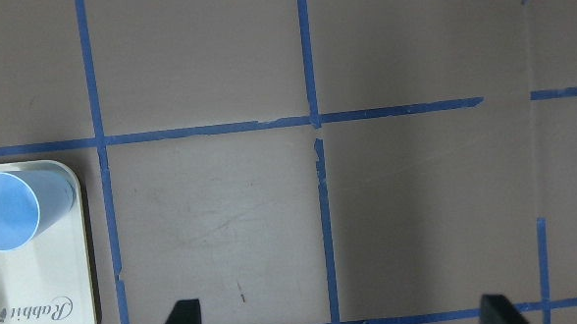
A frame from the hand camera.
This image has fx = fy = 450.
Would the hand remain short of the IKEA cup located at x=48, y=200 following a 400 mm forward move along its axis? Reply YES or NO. NO.
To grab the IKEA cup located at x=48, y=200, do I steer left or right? It's left for the IKEA cup located at x=48, y=200.
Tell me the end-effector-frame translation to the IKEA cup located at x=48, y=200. Move 266 mm to the left, 32 mm down and 286 mm forward.
